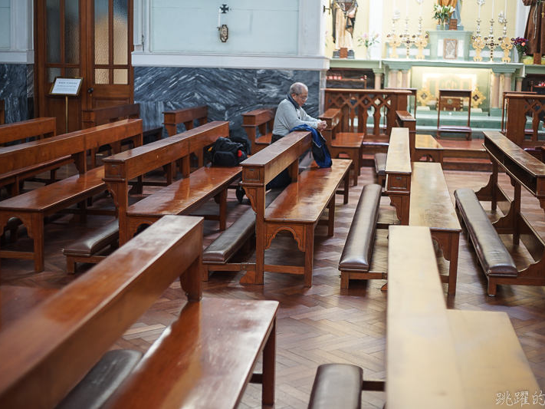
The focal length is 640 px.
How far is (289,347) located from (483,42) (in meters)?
12.7

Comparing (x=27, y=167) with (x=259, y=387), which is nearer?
(x=259, y=387)

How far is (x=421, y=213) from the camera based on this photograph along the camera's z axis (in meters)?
4.52

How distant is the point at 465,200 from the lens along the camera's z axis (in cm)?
574

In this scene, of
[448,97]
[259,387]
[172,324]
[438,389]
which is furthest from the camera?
[448,97]

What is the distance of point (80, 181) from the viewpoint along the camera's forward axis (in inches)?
217

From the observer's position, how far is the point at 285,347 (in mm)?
3328

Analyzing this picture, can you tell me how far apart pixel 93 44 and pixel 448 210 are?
7204 millimetres

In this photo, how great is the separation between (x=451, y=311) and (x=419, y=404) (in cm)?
157

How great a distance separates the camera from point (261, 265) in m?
4.33

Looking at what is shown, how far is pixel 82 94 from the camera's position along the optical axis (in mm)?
10047

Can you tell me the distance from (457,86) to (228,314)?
12.8m

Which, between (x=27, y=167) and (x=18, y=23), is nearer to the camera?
(x=27, y=167)

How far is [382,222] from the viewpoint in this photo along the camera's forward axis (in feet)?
18.0

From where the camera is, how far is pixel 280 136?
6.93m

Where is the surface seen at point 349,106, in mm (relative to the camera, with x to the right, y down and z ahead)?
(1169, -1481, 9585)

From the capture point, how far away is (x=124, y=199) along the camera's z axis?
438cm

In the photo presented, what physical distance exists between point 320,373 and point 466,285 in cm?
219

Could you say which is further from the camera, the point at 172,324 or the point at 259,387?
the point at 259,387

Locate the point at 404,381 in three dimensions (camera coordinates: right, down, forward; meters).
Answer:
(0.28, 0.38, 1.35)

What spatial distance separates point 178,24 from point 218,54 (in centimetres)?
75

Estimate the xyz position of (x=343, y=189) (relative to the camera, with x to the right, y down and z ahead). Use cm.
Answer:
(85, -18, 759)

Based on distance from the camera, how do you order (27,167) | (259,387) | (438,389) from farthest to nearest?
(27,167)
(259,387)
(438,389)
